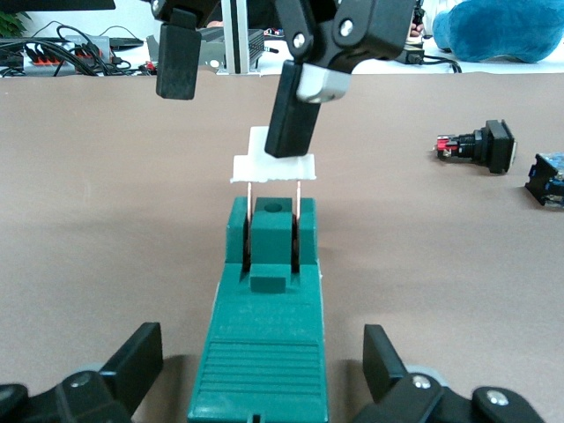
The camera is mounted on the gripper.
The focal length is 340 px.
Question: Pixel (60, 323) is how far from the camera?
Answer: It's 0.166 metres away.

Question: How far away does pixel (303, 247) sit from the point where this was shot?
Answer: It's about 0.153 metres away.

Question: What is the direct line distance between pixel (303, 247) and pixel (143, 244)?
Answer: Just about 0.119 metres.

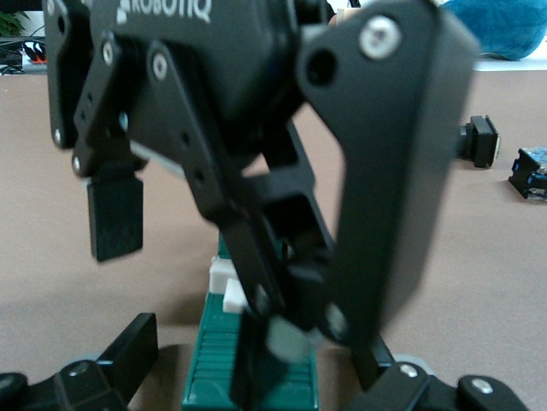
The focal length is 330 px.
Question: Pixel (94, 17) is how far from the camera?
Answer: It's 0.110 metres away.

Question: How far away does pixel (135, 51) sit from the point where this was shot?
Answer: It's about 0.101 metres away.

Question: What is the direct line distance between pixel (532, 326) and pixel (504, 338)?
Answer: Just about 0.018 metres.

